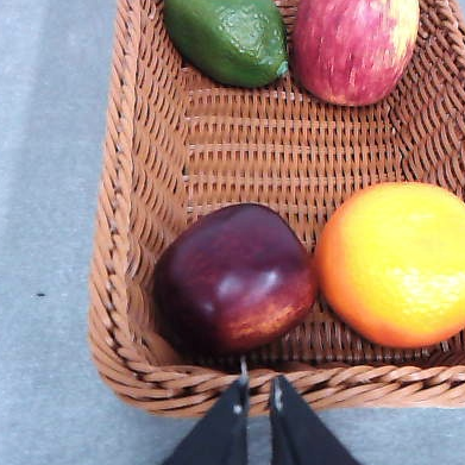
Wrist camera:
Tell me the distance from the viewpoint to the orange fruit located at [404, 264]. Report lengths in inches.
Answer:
8.5 inches
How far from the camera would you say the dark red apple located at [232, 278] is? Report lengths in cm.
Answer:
20.5 centimetres
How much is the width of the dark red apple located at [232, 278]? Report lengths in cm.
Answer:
7.0 centimetres
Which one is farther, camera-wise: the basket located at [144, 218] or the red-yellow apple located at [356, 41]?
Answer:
the red-yellow apple
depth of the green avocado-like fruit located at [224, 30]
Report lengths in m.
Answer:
0.300 metres
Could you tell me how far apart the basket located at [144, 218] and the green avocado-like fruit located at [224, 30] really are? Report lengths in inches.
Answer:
5.1 inches
